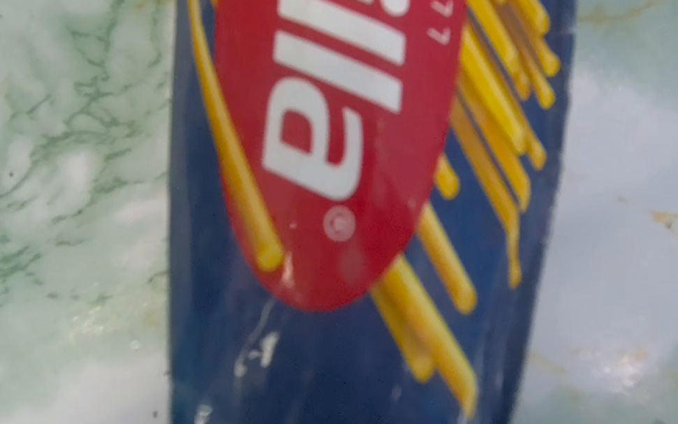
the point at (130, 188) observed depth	109 mm
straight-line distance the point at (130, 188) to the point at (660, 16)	122 mm
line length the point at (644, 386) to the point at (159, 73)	121 mm
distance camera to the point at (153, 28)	105 mm
